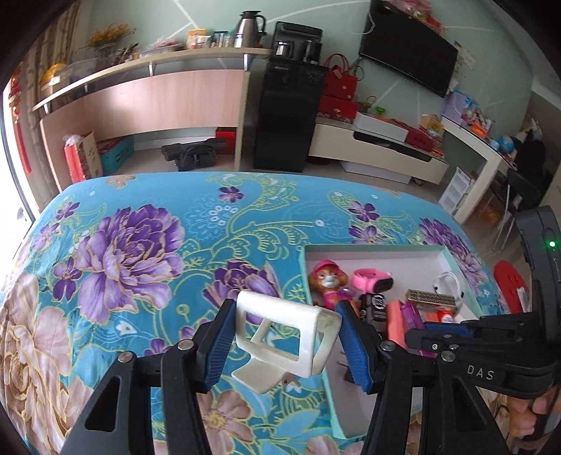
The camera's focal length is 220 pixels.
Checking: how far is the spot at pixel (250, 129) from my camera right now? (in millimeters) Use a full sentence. The spot at pixel (250, 129) lies at roughly 1336 millimeters from the camera.
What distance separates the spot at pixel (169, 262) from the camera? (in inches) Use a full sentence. In this image, the depth of the spot at pixel (169, 262) is roughly 10.0 inches.
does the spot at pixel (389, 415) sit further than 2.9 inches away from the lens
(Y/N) N
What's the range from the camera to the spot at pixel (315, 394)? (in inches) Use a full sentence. Looking through the camera, the spot at pixel (315, 394) is about 7.0 inches away.
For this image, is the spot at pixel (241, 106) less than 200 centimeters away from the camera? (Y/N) Y
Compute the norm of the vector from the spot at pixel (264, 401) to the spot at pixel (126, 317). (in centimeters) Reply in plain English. Straight-line distance, the spot at pixel (264, 401) to the spot at pixel (126, 317): 17.9 centimeters.
